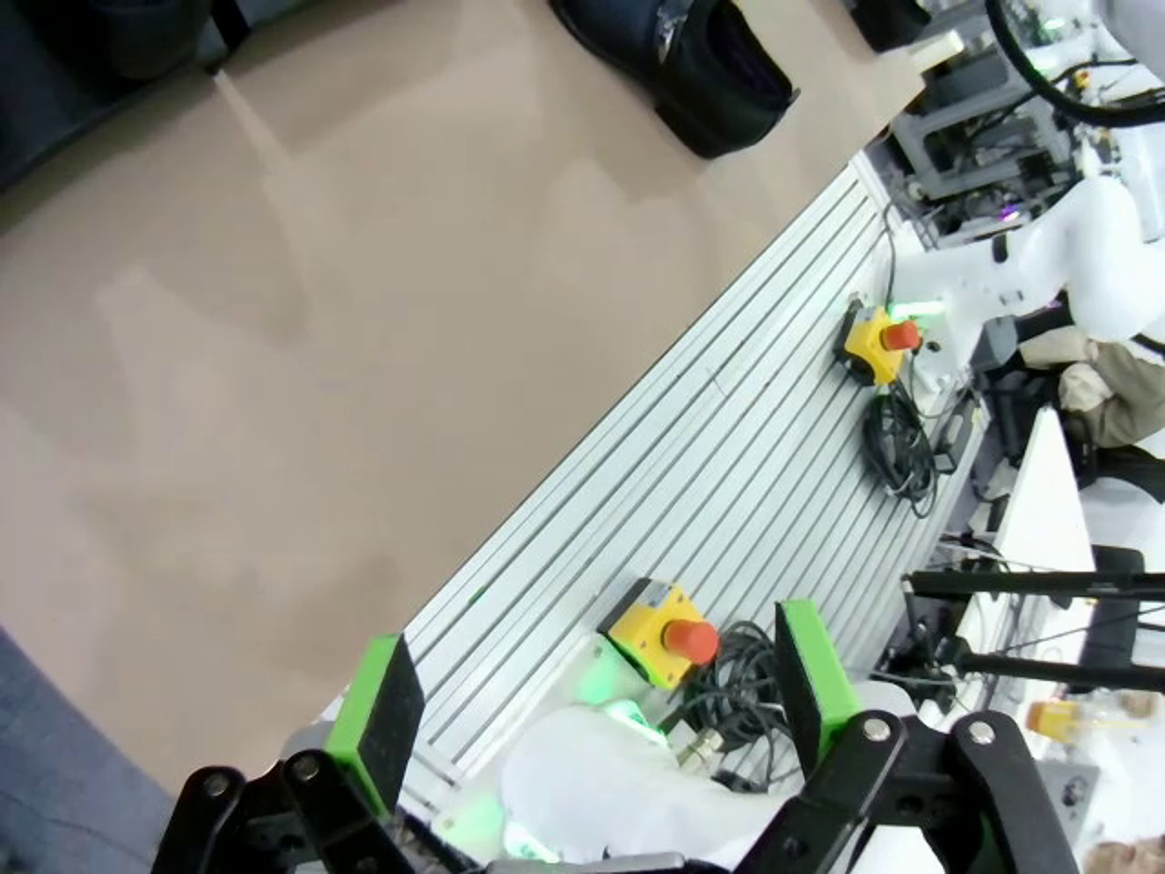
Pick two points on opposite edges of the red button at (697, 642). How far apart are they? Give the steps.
Actual size ≈ 5.1 cm
Opposite edges: (662, 638), (718, 645)
Size in the image = √((718 - 662)² + (645 - 638)²) = 56 px
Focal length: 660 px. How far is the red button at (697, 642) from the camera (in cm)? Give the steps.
Depth = focal length × actual size / size in the image = 660 × 5.1 / 56 = 60.1 cm
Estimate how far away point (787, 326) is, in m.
0.781
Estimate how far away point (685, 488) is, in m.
0.685
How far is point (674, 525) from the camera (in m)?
0.675
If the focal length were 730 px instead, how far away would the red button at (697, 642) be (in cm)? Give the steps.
Depth = focal length × actual size / size in the image = 730 × 5.1 / 56 = 66.5 cm
